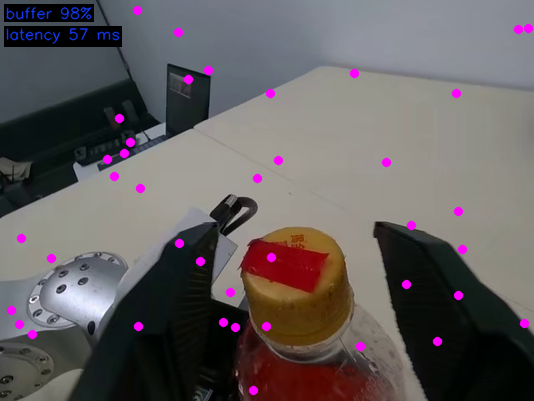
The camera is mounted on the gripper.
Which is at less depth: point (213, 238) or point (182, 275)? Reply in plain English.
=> Going with point (182, 275).
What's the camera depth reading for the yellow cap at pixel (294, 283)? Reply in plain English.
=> Close to 3.3 in.
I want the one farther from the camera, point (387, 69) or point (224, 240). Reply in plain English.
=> Point (387, 69) is more distant.
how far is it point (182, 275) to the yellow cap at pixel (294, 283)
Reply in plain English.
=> It's about 1.1 in.
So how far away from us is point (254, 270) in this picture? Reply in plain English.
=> The camera is 3.5 in from point (254, 270).
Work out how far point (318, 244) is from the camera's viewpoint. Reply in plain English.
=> Maybe 3.7 in.
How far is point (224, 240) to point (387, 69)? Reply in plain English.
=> Estimated: 26.2 in.
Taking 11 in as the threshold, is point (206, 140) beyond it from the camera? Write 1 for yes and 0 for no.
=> 1
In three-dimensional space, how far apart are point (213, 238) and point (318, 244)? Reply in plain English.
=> ~1.2 in
